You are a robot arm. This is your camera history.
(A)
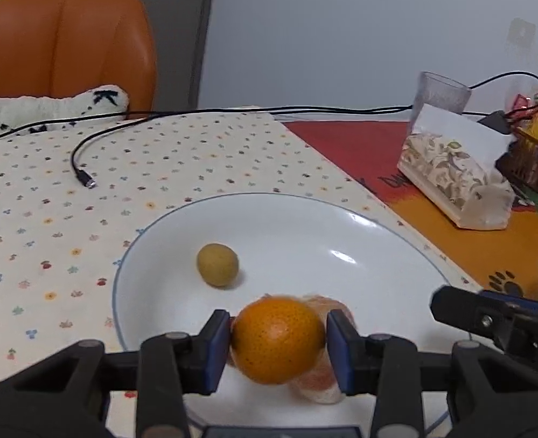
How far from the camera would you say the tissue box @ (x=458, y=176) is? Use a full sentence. The depth of the tissue box @ (x=458, y=176) is 39.5 cm.
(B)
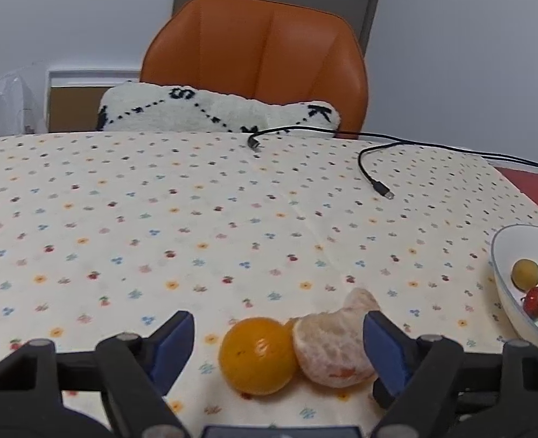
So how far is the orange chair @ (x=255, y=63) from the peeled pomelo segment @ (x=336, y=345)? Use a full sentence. A string stretched from the orange chair @ (x=255, y=63) to the peeled pomelo segment @ (x=336, y=345) would measure 76.7 cm.
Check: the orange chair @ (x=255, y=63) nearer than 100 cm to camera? yep
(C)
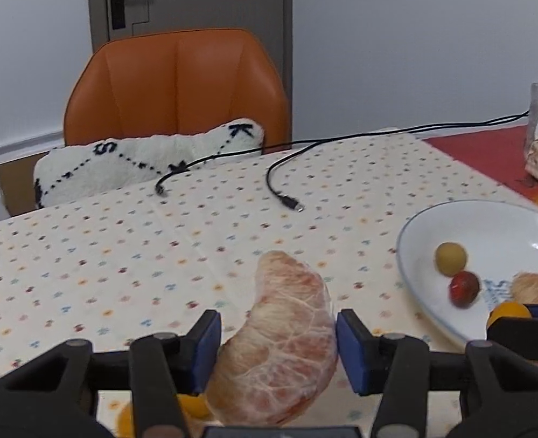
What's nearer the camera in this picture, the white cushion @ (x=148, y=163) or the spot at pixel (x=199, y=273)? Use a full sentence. Checking the white cushion @ (x=148, y=163) against the spot at pixel (x=199, y=273), the one with less depth is the spot at pixel (x=199, y=273).
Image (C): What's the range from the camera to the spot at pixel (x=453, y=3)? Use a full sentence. Relative to the camera, the spot at pixel (x=453, y=3) sits at a depth of 91.5 cm.
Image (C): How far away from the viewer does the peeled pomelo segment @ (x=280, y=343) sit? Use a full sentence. The camera sees the peeled pomelo segment @ (x=280, y=343) at a depth of 13.6 cm.
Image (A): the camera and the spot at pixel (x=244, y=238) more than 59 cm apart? nope
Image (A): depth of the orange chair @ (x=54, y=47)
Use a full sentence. The estimated depth of the orange chair @ (x=54, y=47) from the camera is 69.4 cm.
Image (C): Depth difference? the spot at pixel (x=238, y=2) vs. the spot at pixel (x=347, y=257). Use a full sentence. Depth-wise, the spot at pixel (x=238, y=2) exceeds the spot at pixel (x=347, y=257) by 119.8 cm.
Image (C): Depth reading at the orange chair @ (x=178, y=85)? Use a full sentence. The depth of the orange chair @ (x=178, y=85) is 83.3 cm.
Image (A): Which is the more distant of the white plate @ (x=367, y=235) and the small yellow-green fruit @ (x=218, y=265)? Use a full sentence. Between the white plate @ (x=367, y=235) and the small yellow-green fruit @ (x=218, y=265), the more distant from the lens is the white plate.
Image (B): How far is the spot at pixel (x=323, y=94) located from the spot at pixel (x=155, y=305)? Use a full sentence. The segment joining the spot at pixel (x=323, y=94) and the spot at pixel (x=155, y=305) has a length of 67.8 cm.
